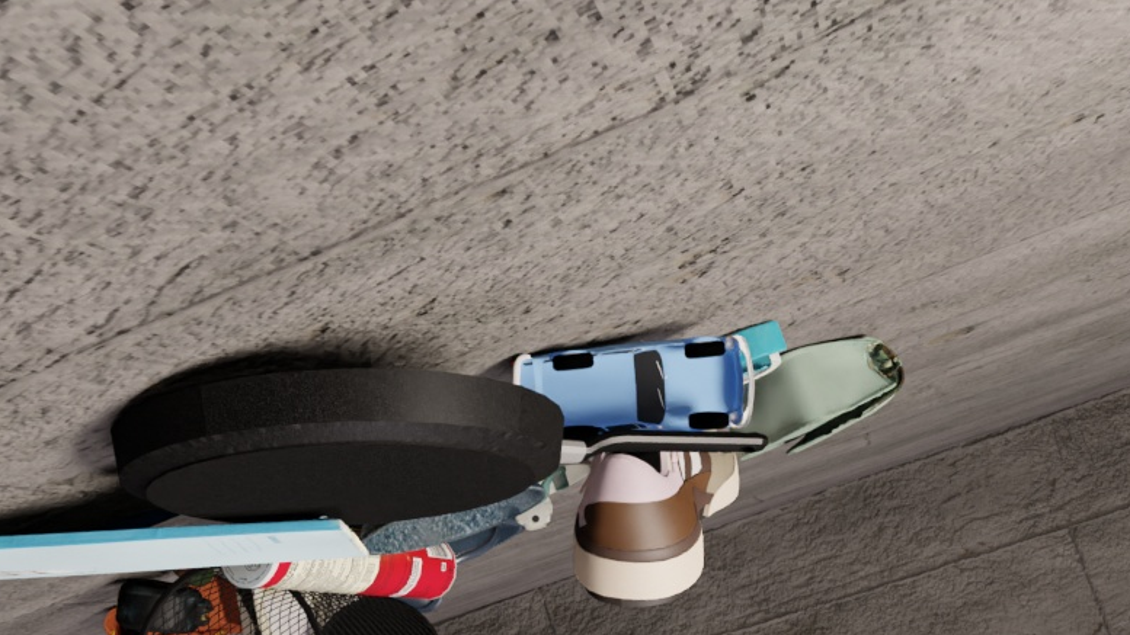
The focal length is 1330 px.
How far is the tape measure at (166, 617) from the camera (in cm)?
109.0
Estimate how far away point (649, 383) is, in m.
0.761
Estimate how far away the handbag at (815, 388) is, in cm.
108.3
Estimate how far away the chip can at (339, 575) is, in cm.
98.8
